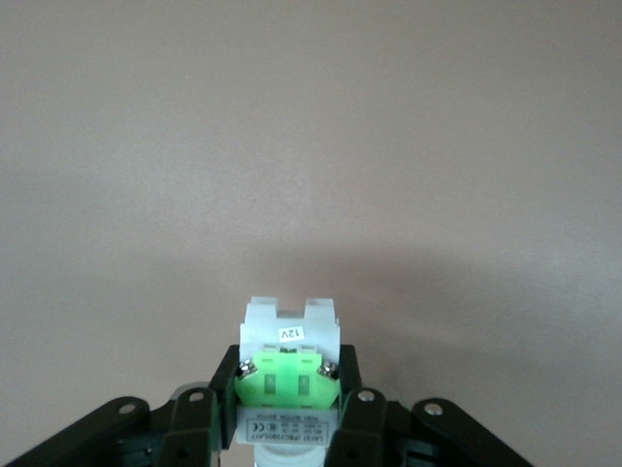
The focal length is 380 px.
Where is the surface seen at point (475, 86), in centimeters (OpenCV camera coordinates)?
(10.8, -10.2, 25.1)

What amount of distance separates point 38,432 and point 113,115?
229mm

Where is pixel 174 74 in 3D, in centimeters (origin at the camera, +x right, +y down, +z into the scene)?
(-9.7, -11.3, 25.9)

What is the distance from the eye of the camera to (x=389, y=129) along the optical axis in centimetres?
25.4

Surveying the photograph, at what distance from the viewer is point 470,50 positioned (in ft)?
0.825

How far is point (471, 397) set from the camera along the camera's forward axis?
0.251m

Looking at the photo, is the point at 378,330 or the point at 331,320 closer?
the point at 331,320

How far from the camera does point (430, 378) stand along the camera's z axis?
0.253 metres

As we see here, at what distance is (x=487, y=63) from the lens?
25.1 cm

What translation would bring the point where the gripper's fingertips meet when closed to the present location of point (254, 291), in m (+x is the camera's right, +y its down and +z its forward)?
(-0.031, -0.026, 0.093)

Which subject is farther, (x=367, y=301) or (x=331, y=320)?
(x=367, y=301)

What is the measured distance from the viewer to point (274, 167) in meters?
0.257

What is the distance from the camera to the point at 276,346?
0.452 ft

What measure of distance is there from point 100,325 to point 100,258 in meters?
0.047

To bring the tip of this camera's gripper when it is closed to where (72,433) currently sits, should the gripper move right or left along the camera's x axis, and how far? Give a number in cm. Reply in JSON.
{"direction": "left", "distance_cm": 5.4}

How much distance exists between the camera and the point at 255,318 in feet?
0.455

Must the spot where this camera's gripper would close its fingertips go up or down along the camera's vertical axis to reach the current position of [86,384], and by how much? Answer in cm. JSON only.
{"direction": "down", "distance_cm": 4.1}

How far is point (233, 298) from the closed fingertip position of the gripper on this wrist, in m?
0.106

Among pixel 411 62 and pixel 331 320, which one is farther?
pixel 411 62

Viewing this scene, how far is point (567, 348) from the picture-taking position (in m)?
0.249

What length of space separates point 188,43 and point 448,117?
0.609 feet

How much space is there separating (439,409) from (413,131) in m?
0.191

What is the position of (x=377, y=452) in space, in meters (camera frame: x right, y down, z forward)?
(0.015, 0.049, 0.086)

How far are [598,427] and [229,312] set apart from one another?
10.12 inches

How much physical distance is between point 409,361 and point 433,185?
120 millimetres
